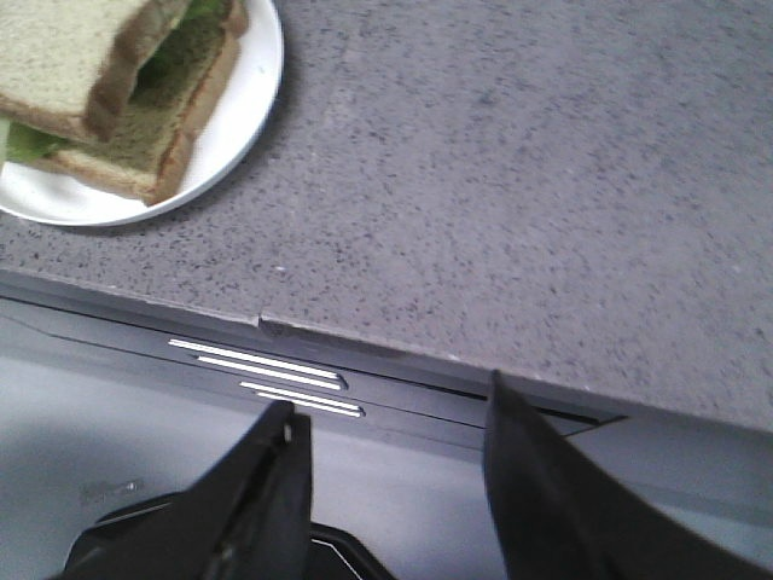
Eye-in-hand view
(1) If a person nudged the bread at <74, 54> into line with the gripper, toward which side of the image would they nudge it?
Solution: right
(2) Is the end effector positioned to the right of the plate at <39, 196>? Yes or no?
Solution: yes
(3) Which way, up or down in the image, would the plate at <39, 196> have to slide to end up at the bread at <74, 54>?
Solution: up
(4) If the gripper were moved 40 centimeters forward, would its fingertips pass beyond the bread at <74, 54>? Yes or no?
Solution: yes
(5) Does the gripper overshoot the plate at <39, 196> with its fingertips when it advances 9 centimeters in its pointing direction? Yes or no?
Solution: no
